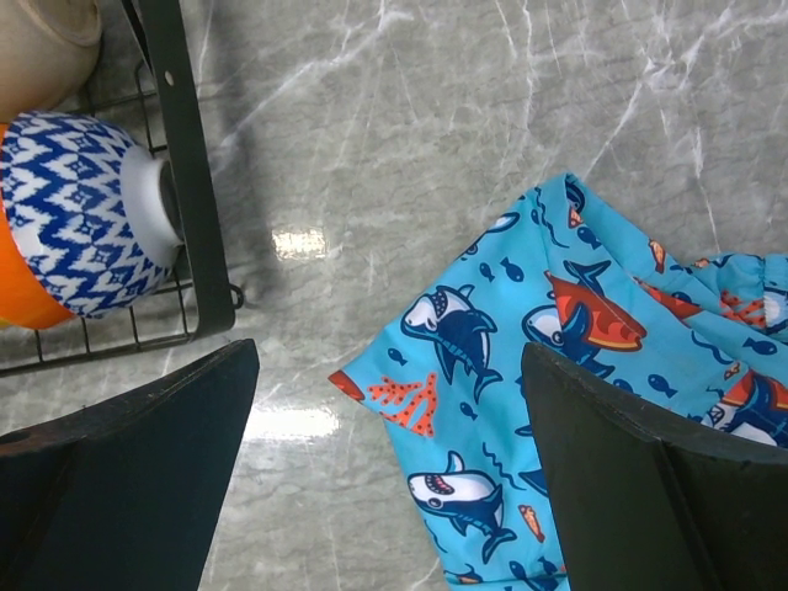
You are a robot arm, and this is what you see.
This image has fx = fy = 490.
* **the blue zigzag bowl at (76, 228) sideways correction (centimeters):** left 15.2
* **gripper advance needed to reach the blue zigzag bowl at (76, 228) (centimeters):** 8.8
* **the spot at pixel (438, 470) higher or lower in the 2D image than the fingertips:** lower
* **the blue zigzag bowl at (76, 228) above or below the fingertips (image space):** above
